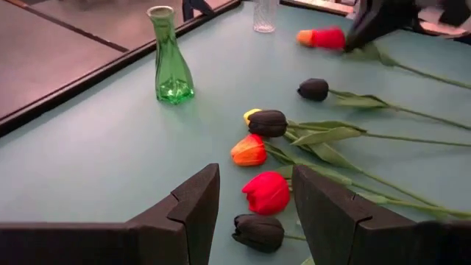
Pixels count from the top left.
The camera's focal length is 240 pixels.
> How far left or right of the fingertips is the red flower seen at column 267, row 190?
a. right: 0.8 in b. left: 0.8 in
a.
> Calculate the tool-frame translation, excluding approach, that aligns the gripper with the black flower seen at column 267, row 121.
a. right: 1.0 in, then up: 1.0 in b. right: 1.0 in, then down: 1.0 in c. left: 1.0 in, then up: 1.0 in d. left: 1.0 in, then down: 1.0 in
b.
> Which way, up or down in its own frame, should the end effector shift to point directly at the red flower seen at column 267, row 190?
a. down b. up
a.
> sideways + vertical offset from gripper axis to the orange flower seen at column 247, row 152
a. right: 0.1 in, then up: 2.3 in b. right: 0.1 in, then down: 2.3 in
b.
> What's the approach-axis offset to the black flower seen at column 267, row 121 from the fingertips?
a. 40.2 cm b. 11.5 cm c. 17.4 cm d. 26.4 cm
c.
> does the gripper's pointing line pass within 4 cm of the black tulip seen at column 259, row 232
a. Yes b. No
b.
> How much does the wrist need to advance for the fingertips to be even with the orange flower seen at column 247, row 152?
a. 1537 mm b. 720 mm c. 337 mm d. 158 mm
d.
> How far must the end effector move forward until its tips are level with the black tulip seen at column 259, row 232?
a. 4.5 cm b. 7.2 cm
b.
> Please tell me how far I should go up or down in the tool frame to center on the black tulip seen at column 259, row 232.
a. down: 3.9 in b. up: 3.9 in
a.
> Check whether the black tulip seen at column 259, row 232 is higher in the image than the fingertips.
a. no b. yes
a.
